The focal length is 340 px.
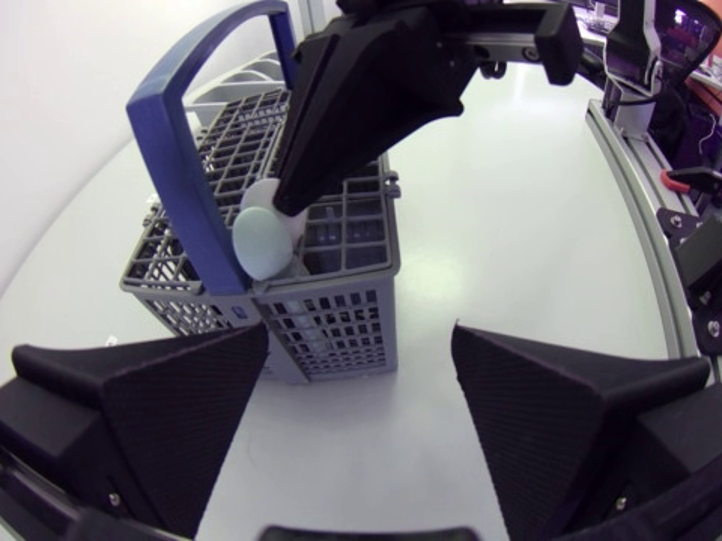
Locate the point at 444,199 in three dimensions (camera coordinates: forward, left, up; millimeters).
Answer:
(339, -86, 73)

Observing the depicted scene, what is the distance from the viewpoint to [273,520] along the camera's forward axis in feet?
0.568

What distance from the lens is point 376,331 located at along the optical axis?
18.1 cm

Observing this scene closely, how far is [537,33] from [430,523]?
24.4cm

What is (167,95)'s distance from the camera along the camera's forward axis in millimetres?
82

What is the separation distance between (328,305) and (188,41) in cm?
13.2

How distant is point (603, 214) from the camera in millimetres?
299

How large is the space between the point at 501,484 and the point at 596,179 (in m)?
0.403

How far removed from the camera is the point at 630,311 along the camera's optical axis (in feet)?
0.747

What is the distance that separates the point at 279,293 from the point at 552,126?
1.552ft

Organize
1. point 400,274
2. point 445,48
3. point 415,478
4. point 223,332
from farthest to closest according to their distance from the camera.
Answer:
point 400,274 → point 415,478 → point 445,48 → point 223,332

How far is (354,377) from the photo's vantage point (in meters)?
0.234

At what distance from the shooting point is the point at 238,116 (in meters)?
0.250

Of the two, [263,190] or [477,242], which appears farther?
[477,242]

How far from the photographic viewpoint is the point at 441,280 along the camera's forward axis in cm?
27.7

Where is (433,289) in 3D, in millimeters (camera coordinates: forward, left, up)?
(272, -59, -16)

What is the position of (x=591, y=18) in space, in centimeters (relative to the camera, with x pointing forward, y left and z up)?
(108.2, -119.5, 127.1)

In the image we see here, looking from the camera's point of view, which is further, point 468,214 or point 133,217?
point 133,217

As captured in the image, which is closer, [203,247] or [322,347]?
[203,247]

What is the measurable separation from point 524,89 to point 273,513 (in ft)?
2.249

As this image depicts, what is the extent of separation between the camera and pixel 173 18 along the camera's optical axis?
580 millimetres

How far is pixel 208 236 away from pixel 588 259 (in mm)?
308

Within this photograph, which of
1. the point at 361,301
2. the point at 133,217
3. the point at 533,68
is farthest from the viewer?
the point at 533,68
